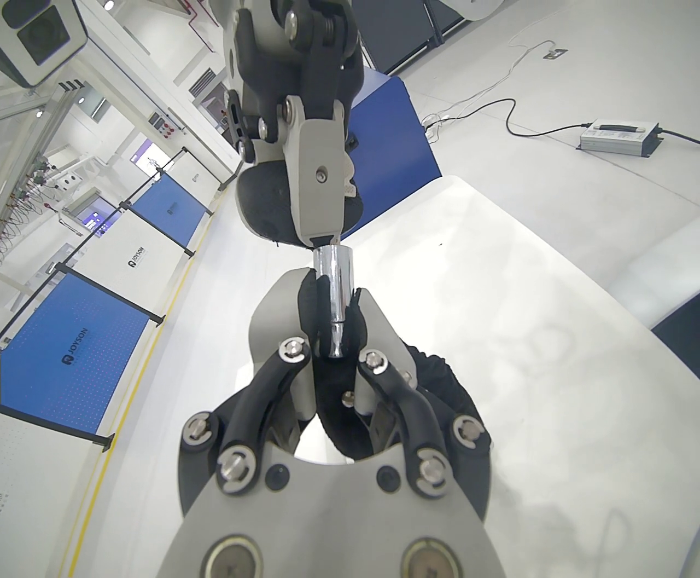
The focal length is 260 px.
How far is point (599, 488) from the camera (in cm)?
19.6
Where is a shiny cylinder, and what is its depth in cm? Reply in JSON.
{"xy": [331, 259], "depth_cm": 11.5}
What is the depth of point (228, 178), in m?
6.123
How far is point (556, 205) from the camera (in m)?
1.018
